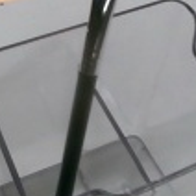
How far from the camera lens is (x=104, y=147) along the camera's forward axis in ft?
0.75

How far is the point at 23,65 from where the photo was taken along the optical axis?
149mm

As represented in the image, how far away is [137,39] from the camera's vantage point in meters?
0.17

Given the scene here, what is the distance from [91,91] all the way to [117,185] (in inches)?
3.30

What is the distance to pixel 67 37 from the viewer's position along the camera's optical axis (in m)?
0.15

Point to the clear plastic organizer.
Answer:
(159, 110)

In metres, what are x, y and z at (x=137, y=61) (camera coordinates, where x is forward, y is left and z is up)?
(0.178, -0.017, 0.016)

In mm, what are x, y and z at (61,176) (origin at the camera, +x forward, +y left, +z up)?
(164, 15, -32)

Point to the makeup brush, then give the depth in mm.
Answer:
[87, 89], 149 mm

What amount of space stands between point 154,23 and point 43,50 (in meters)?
0.05

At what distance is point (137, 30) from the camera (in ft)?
0.53

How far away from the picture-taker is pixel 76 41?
0.15m

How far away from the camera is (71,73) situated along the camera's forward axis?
16.6cm

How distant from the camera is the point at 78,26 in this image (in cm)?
14.6

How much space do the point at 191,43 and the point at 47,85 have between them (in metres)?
0.06
